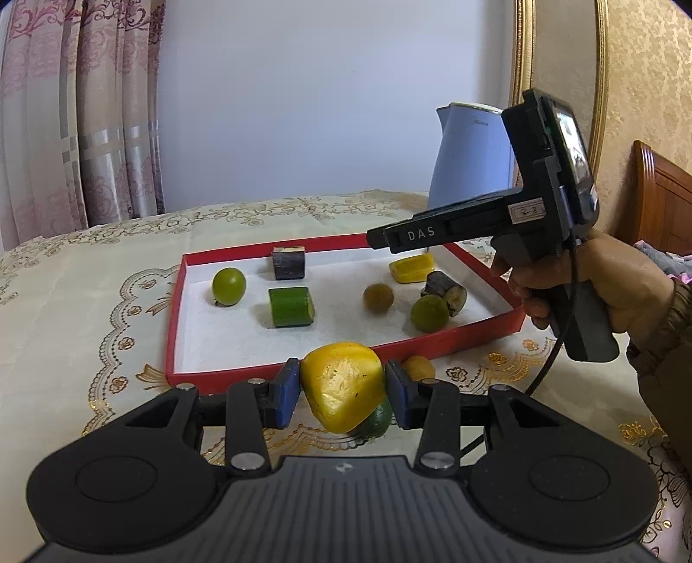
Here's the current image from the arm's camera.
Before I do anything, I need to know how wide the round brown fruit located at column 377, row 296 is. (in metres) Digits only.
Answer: 0.031
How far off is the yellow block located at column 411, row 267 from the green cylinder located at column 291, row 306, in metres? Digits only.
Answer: 0.153
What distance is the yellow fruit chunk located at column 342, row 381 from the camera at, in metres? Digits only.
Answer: 0.133
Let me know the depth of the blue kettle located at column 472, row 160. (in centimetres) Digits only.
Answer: 48.5
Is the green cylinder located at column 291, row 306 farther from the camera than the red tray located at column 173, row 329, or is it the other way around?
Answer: green cylinder
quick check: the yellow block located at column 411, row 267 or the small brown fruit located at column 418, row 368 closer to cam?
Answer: small brown fruit
